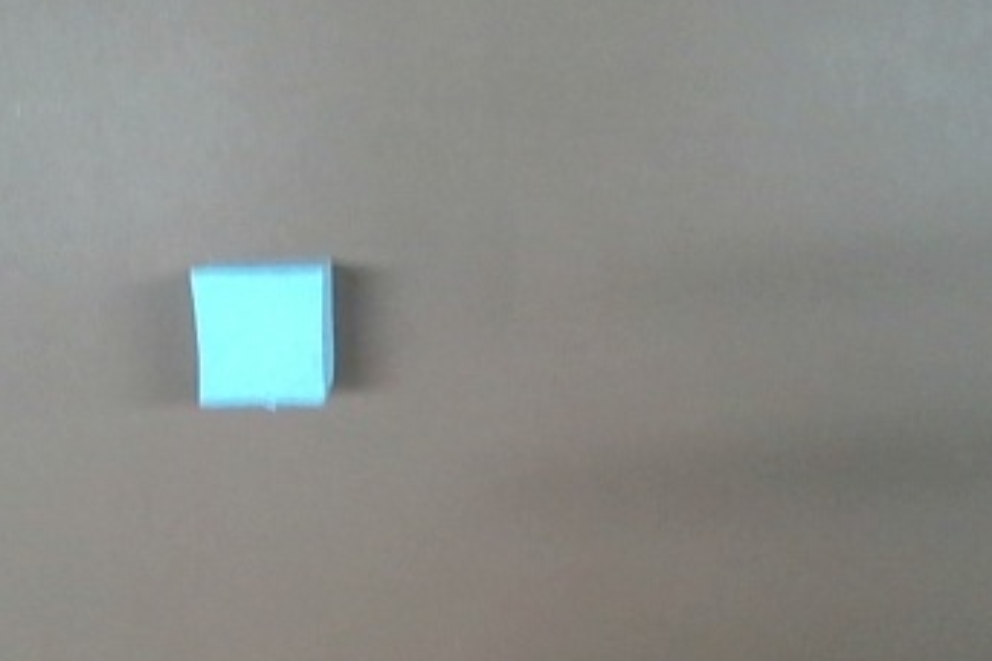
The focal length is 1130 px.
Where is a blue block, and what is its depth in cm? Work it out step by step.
Position in the image: (262, 311)
Edges: (262, 265), (262, 407)
Apparent size = 407 − 265 = 142 px
Actual size ≈ 6.3 cm
Depth = focal length × actual size ÷ apparent size = 1130 × 6.3 ÷ 142 = 50.1 cm
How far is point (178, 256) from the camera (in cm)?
54.9
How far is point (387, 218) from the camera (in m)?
0.54
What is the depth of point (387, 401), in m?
0.56
